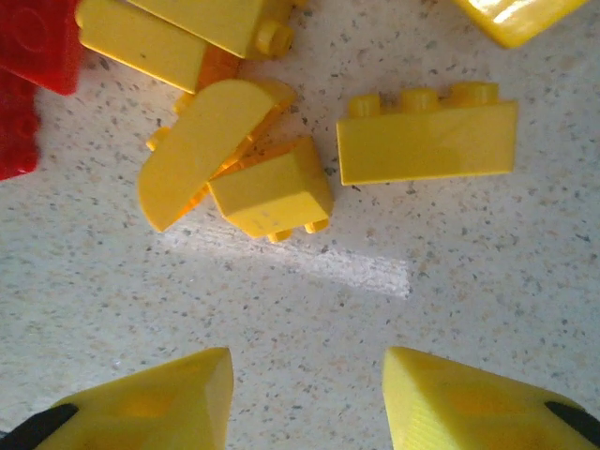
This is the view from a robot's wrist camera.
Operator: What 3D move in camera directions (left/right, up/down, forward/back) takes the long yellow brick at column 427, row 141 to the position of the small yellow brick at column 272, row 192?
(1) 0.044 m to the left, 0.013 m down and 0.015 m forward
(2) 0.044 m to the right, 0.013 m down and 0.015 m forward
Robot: 1
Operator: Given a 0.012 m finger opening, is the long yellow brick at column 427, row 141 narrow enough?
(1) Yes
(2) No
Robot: 2
